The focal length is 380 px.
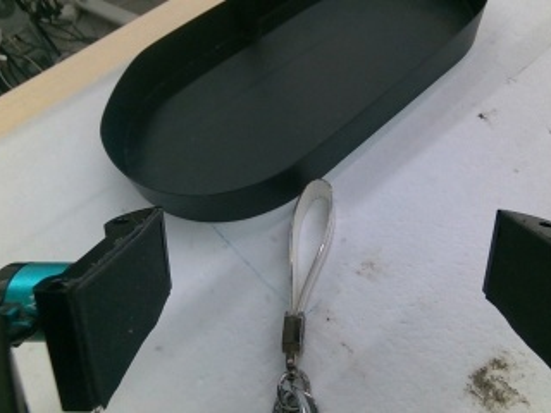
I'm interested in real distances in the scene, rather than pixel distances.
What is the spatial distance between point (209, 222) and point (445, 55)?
0.183 meters

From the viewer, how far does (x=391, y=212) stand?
0.206 m

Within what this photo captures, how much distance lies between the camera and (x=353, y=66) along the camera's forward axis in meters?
0.271

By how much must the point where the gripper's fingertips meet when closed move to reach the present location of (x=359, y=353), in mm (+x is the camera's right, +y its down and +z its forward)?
(25, 61, 58)

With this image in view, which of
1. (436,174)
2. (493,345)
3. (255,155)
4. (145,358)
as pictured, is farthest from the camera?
(255,155)

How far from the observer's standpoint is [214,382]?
0.175 meters

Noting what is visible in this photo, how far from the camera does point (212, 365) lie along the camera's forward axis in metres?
0.179

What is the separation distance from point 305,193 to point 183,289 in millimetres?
84

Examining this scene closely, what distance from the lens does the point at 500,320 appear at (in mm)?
169

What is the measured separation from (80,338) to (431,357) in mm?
152

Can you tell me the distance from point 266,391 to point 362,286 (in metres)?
0.067

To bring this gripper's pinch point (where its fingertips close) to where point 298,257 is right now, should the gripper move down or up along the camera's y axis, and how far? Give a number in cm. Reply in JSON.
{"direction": "down", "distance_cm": 2.0}

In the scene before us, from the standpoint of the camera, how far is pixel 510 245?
0.089 m

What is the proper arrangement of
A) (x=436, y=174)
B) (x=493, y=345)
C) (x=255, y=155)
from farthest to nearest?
(x=255, y=155)
(x=436, y=174)
(x=493, y=345)

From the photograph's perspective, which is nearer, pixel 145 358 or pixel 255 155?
pixel 145 358

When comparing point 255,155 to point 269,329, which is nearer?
point 269,329

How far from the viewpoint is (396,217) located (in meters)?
0.204

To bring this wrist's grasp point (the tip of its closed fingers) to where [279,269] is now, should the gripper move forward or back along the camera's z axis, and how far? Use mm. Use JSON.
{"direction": "forward", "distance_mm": 86}

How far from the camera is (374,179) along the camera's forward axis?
219 mm

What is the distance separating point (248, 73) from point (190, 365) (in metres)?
0.207

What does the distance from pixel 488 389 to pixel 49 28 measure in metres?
1.953

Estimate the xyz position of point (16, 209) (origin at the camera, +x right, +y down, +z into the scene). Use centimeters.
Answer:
(-17.1, 0.2, 25.1)

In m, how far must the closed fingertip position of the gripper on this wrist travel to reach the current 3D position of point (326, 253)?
0.090

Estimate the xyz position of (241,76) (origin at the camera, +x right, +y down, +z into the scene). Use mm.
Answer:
(-25, -98, 284)

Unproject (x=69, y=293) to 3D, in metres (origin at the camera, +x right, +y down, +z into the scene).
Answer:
(-0.034, 0.014, 0.063)

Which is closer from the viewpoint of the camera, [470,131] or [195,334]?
[195,334]

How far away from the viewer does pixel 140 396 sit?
0.177 metres
